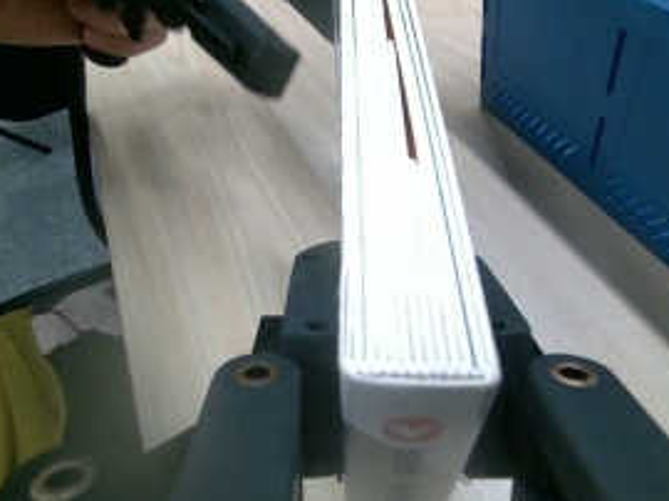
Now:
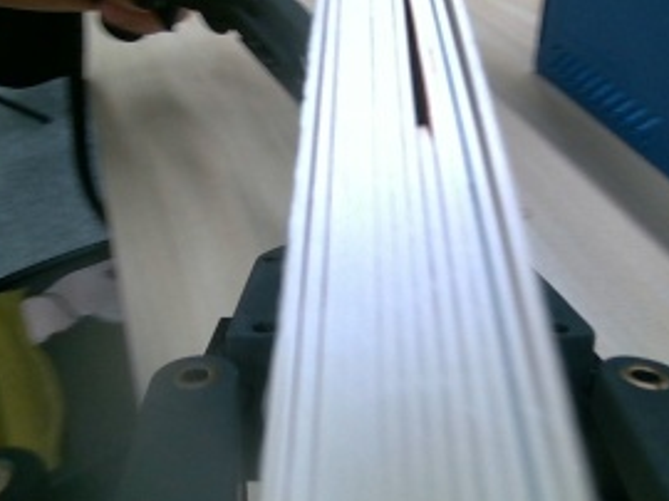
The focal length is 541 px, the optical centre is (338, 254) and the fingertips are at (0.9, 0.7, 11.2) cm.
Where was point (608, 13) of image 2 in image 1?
[530, 59]
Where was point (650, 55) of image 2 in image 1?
[564, 94]
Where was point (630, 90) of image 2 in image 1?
[553, 122]
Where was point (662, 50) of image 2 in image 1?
[572, 90]
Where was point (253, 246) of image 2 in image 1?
[236, 266]
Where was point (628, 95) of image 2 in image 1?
[552, 126]
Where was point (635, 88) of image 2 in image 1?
[556, 120]
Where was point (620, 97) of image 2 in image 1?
[547, 128]
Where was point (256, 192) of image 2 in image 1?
[237, 216]
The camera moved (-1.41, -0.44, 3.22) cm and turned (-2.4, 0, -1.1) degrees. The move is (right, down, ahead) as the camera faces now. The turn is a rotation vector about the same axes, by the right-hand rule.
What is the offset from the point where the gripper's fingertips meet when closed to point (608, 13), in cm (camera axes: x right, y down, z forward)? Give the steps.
In image 1: (530, 59)
Lens distortion: small
Without the rotation = (530, 59) rotated by (2.4, 0, 1.1) degrees = (537, 37)
Parallax in x = 537 - 608 = -71 px
Pixels from centre = 537 - 338 = 199 px
Depth = (focal length * move right - pixels from centre * move ahead) / parallax = (541 * (-1.41) - 199 * 3.22) / (-71) = (-762.81 - 640.78) / (-71) = -1403.59 / (-71) = 19.8 cm
Right of the camera = (x - centre x) * depth / focal length = (608 - 338) * 19.8 / 541 = 9.9 cm
Down from the camera = (y - centre y) * depth / focal length = (13 - 254) * 19.8 / 541 = -8.8 cm
From the fingertips = (right, down, depth) - fingertips = (9.9, -8.8, 19.8) - (0.9, 0.7, 11.2) = (9.0, -9.5, 8.6) cm
Between the fingers? no
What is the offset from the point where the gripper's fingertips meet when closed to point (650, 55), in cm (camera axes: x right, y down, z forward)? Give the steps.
In image 1: (564, 94)
Lens distortion: small
Without the rotation = (564, 94) rotated by (2.4, 0, 1.1) degrees = (570, 73)
Parallax in x = 570 - 650 = -80 px
Pixels from centre = 570 - 338 = 232 px
Depth = (focal length * move right - pixels from centre * move ahead) / parallax = (541 * (-1.41) - 232 * 3.22) / (-80) = (-762.81 - 747.04) / (-80) = -1509.85 / (-80) = 18.9 cm
Right of the camera = (x - centre x) * depth / focal length = (650 - 338) * 18.9 / 541 = 10.9 cm
Down from the camera = (y - centre y) * depth / focal length = (55 - 254) * 18.9 / 541 = -7.0 cm
From the fingertips = (right, down, depth) - fingertips = (10.9, -7.0, 18.9) - (0.9, 0.7, 11.2) = (10.0, -7.7, 7.7) cm
Between the fingers? no
